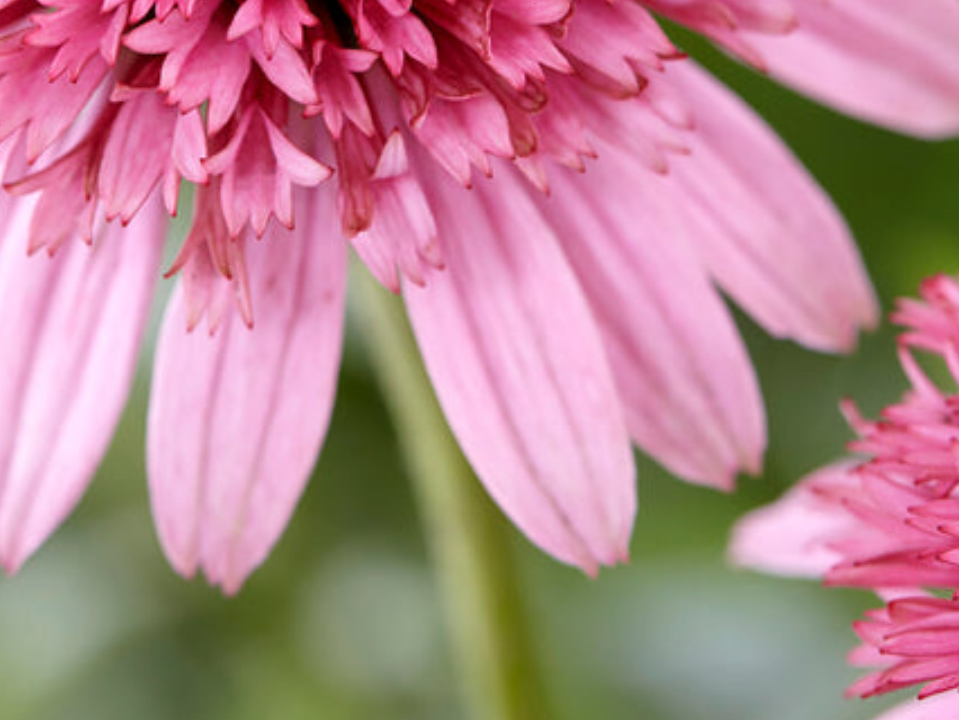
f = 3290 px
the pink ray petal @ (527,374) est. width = 0.9 centimetres
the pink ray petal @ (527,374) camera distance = 16.7 centimetres
